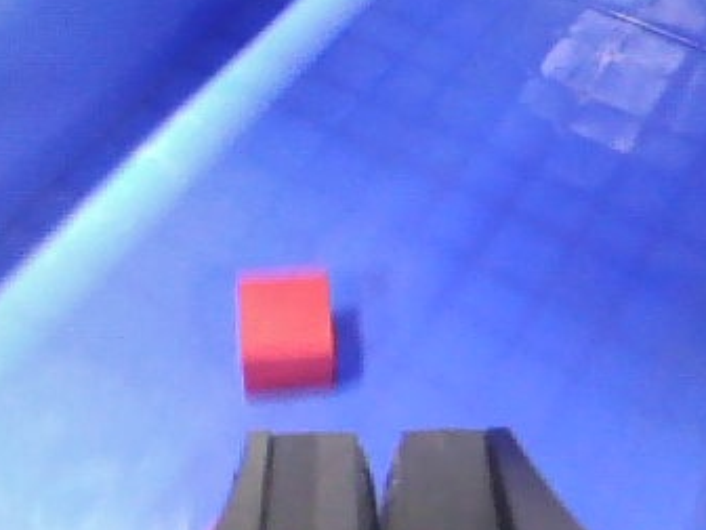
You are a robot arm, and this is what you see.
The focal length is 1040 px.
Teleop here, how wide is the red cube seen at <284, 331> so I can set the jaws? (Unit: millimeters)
38mm
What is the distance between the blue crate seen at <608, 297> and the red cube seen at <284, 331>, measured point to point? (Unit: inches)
5.7in
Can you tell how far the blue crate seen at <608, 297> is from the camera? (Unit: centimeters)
44.7cm
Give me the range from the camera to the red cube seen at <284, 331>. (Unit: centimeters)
39.7cm
